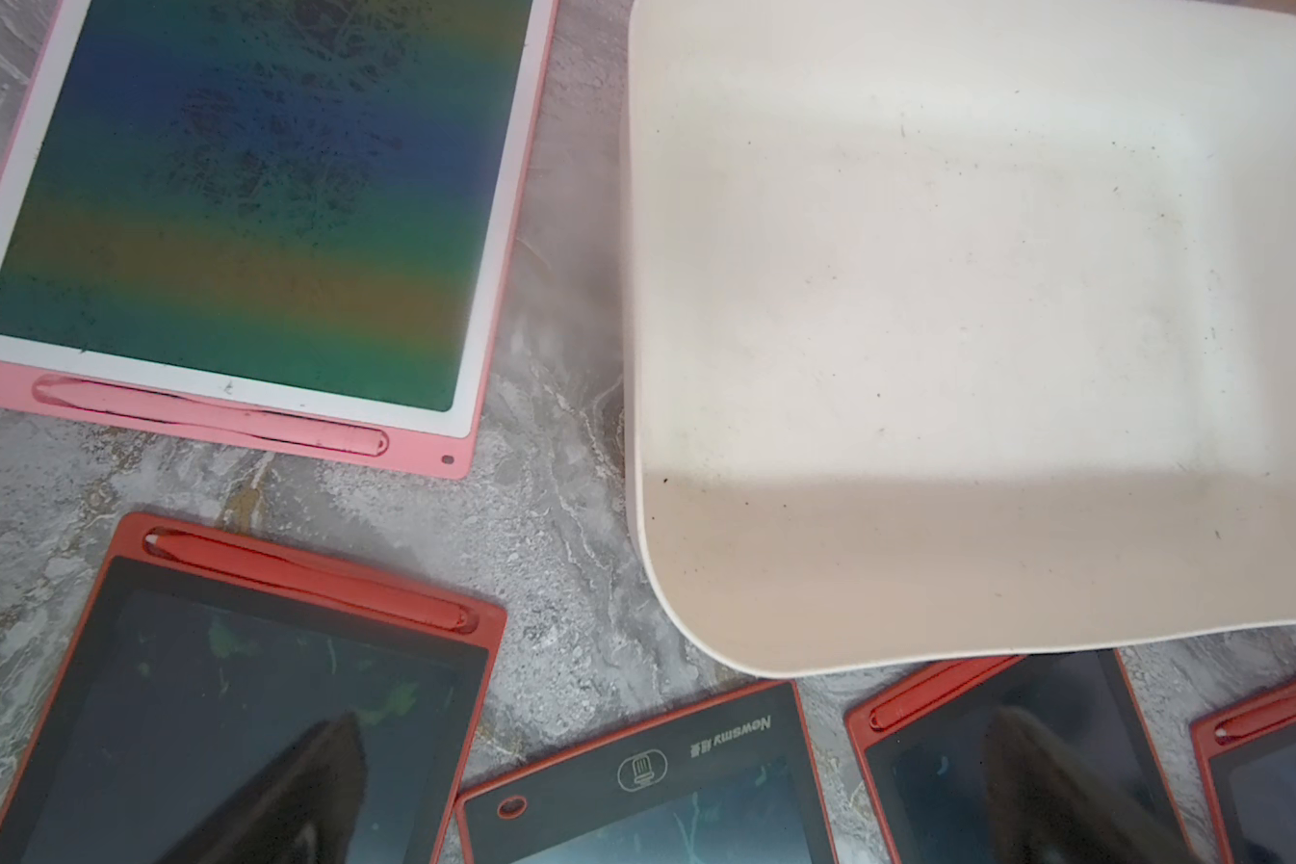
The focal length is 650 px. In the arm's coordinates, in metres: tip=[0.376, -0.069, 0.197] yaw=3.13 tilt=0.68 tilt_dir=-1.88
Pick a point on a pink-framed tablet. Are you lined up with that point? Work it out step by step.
Pink-framed tablet: at (233, 274)
Spot straight below the gripper: (571, 591)
Error right in the image: about -0.136 m
Error up in the image: about 0.116 m
Image right, in the arm's axes = (cos(yaw), sin(yaw)) = (cos(3.13), sin(3.13)) = (-1.000, 0.012)
Image up, in the arm's axes = (-sin(yaw), cos(yaw)) = (-0.012, -1.000)
Move = error right * image right + error up * image up = -0.136 * (-1.000, 0.012) + 0.116 * (-0.012, -1.000) = (0.135, -0.118) m
Target = tip + move = (0.376, -0.069) + (0.135, -0.118) = (0.511, -0.187) m
Distance to move = sqrt(0.135^2 + (-0.118)^2) = 0.179 m
Lined up (within 0.02 m)? 0.179 >= 0.02, so no
